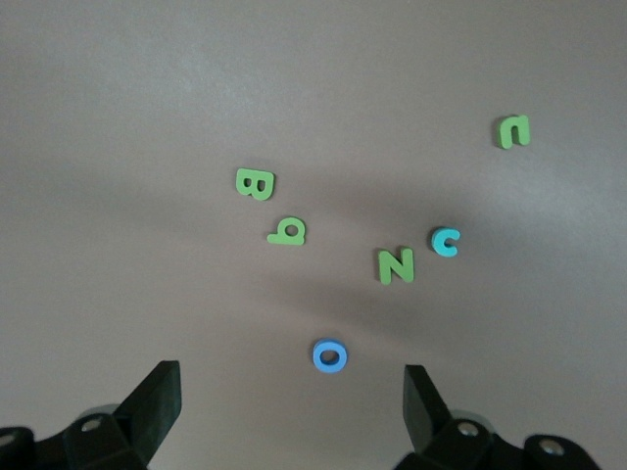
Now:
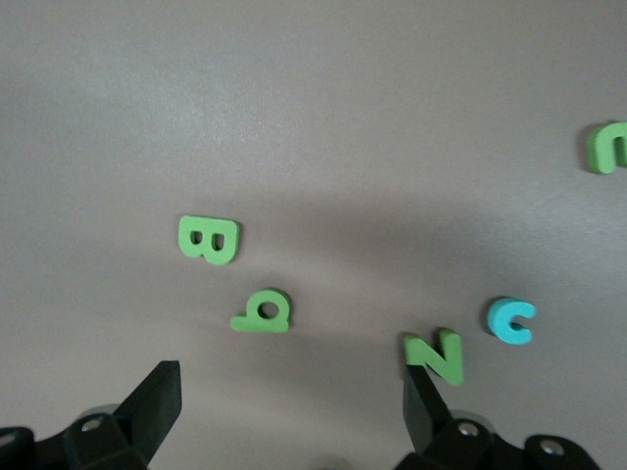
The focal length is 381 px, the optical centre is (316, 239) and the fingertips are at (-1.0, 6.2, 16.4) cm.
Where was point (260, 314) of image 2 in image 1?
[286, 233]
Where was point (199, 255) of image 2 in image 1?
[248, 193]
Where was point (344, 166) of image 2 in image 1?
[342, 139]
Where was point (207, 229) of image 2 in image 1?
[254, 177]
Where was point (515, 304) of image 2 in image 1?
[448, 231]
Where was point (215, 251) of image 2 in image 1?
[258, 191]
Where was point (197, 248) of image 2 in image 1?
[247, 189]
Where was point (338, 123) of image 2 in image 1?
[339, 111]
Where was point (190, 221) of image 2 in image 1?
[244, 172]
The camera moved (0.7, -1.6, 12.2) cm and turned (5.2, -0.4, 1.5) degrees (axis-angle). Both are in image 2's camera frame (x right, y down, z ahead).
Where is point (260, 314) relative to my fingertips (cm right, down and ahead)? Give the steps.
Same point in image 1: (286, 233)
Lens distortion: small
Without the rotation = (286, 233) rotated by (-5.2, 0.4, -1.5) degrees = (289, 268)
Disparity in y = 268 - 314 = -46 px
Pixels from centre = 268 - 239 = 29 px
Depth = (focal length × move down - pixels from centre × move ahead) / disparity = (381 × (-1.6) - 29 × 12.2) / (-46) = (-609.6 - 353.8) / (-46) = -963.4 / (-46) = 20.9 cm
Right of the camera = (x - centre x) × depth / focal length = (260 - 316) × 20.9 / 381 = -3.1 cm
Down from the camera = (y - centre y) × depth / focal length = (314 - 239) × 20.9 / 381 = 4.1 cm
Offset = (right, down, depth) - fingertips = (-3.1, 4.1, 20.9) - (-1.0, 6.2, 16.4) = (-2.1, -2.1, 4.5) cm
Is that point where the fingertips would close? no
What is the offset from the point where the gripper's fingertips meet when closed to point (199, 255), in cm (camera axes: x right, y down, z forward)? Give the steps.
Same point in image 1: (248, 193)
Lens distortion: small
Without the rotation = (248, 193) rotated by (-5.2, 0.4, -1.5) degrees = (250, 230)
Disparity in x = 250 - 199 = 51 px
Pixels from centre = 250 - 316 = -66 px
Depth = (focal length × move right - pixels from centre × move ahead) / disparity = (381 × 0.7 - (-66) × 12.2) / 51 = (266.7 - (-805.2)) / 51 = 1071.9 / 51 = 21.0 cm
Right of the camera = (x - centre x) × depth / focal length = (199 - 316) × 21.0 / 381 = -6.4 cm
Down from the camera = (y - centre y) × depth / focal length = (255 - 239) × 21.0 / 381 = 0.9 cm
Offset = (right, down, depth) - fingertips = (-6.4, 0.9, 21.0) - (-1.0, 6.2, 16.4) = (-5.4, -5.3, 4.6) cm
Is that point where the fingertips would close? no
